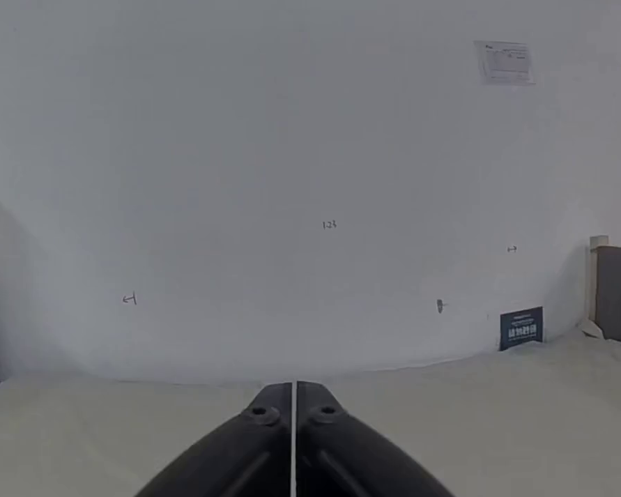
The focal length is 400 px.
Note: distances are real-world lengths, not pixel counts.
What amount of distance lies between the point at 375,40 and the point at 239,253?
2.651ft

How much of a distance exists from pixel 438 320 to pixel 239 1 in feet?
4.021

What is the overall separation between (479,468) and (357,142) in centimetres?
93.1

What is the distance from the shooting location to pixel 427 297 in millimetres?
1222

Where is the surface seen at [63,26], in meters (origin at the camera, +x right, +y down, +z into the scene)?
(-0.882, -0.783, 1.085)

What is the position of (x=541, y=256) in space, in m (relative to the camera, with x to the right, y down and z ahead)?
(0.799, 0.043, 1.237)

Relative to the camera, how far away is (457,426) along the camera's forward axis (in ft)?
2.611

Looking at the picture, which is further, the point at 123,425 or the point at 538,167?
the point at 538,167

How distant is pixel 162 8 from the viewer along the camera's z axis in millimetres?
1103

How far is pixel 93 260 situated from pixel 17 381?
48.8 centimetres

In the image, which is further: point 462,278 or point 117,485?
point 462,278

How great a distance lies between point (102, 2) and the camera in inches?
42.77

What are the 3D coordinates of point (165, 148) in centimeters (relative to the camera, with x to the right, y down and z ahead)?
(-44.9, -30.7, 114.8)

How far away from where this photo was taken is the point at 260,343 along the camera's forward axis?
3.942 feet

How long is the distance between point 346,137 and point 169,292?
2.382 ft

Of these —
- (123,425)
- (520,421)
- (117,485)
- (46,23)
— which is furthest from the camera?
(46,23)

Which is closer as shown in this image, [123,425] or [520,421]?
[520,421]

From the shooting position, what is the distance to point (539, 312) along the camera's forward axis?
1.250 m

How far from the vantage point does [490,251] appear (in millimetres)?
1225

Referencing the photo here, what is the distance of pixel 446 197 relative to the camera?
1.205 m

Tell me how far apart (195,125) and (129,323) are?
66.5 cm

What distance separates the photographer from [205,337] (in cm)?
119.2

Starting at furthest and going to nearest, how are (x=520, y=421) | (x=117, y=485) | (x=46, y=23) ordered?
(x=46, y=23), (x=520, y=421), (x=117, y=485)
